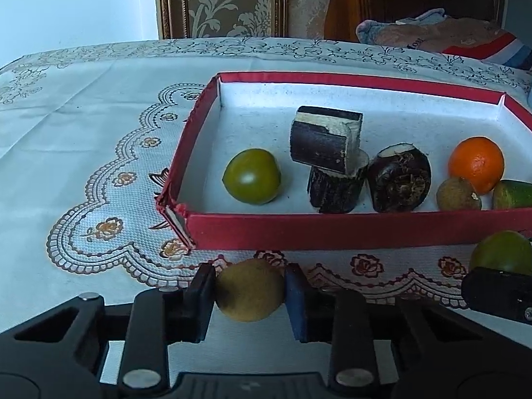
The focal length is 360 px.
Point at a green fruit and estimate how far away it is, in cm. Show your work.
Position in the image: (252, 176)
Edge pixels: (240, 152), (263, 204)
Apparent size = sqrt((263 - 240)^2 + (204 - 152)^2) = 57 px
Physical size: about 3.4 cm
Distance = focal length * physical size / apparent size = 360 * 3.4 / 57 = 21.5 cm
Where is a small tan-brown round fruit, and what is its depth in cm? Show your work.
Position in the image: (249, 290)
Edge pixels: (250, 258), (250, 322)
Apparent size = 322 - 258 = 64 px
Physical size: about 2.6 cm
Distance = focal length * physical size / apparent size = 360 * 2.6 / 64 = 14.6 cm
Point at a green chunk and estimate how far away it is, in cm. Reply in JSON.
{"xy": [516, 194], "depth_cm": 18.3}
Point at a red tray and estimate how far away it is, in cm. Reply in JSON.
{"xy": [394, 233], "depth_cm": 18.0}
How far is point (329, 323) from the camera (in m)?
0.098
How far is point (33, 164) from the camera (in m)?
0.268
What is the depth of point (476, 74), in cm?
48.7
